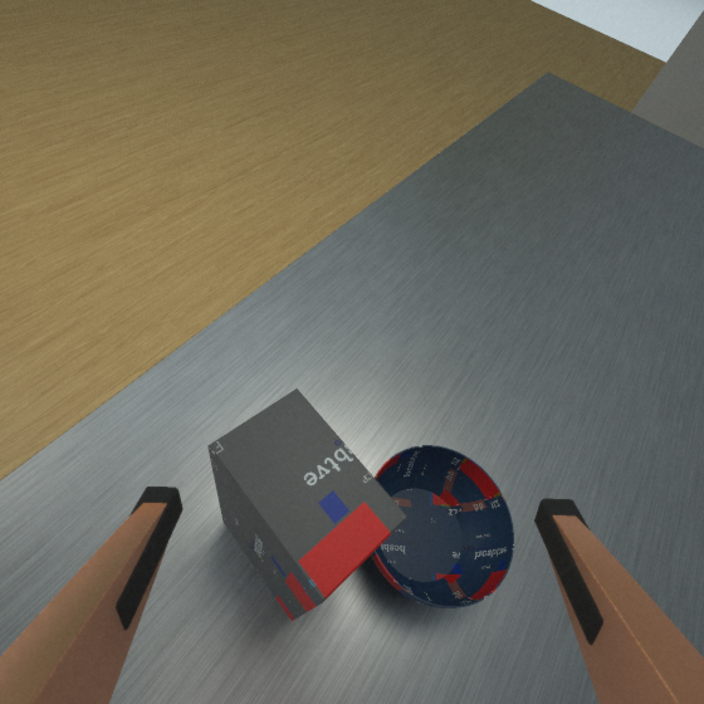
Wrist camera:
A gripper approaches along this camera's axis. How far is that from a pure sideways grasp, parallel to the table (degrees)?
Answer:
54 degrees
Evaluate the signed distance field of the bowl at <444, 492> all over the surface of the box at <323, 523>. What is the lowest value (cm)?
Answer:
0.8 centimeters
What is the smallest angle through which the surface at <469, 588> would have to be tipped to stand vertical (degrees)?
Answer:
23 degrees
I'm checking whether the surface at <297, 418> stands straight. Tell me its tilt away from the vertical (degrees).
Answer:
90 degrees
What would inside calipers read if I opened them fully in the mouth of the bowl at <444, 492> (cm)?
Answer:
10.5 centimeters
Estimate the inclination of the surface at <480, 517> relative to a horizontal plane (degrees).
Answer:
62 degrees
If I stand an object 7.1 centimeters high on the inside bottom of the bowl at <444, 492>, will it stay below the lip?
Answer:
No
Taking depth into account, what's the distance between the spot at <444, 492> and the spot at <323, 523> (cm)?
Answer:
19.2 centimeters
